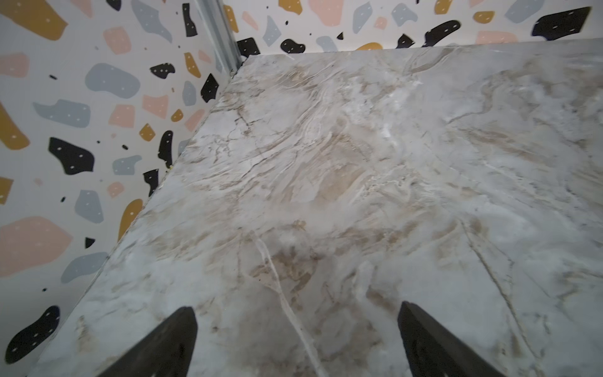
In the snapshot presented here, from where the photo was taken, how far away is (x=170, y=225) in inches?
8.96

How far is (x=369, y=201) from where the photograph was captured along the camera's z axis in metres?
0.203

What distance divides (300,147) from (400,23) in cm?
26.6

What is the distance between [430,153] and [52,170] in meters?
0.406

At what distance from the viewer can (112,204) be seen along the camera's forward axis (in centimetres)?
28.0

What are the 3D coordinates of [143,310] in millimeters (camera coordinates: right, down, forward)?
(-133, 92, 183)

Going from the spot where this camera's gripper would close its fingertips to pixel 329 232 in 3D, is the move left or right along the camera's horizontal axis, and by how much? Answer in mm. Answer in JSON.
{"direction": "right", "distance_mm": 29}

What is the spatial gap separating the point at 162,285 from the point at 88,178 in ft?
0.584

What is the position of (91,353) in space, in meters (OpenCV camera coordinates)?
(-0.168, 0.119, 0.171)

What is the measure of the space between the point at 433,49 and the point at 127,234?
476 millimetres

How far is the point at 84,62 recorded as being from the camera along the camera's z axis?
247mm

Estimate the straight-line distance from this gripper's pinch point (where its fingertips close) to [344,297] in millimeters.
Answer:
79

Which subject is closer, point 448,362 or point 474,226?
point 448,362

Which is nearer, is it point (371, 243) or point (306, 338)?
point (306, 338)

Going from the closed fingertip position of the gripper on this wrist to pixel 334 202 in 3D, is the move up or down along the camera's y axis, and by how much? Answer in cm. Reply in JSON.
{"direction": "up", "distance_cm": 4.5}

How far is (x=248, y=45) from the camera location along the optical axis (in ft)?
1.345

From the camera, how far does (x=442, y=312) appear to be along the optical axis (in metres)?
0.147

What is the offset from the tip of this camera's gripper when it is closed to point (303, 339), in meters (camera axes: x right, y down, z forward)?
(0.004, 0.046, 0.057)

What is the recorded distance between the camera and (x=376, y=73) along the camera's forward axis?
316mm

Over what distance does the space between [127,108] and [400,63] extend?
399mm

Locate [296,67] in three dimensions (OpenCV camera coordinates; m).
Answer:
(-0.002, -0.208, 0.365)

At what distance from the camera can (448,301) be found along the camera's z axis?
0.150 m

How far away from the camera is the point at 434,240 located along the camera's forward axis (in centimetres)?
17.3

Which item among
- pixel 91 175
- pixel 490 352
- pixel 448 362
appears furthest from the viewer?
pixel 91 175

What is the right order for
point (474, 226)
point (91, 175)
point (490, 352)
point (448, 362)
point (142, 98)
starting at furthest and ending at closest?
1. point (142, 98)
2. point (91, 175)
3. point (474, 226)
4. point (490, 352)
5. point (448, 362)

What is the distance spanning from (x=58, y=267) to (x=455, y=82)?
519 millimetres

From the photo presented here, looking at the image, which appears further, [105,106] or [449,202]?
[105,106]
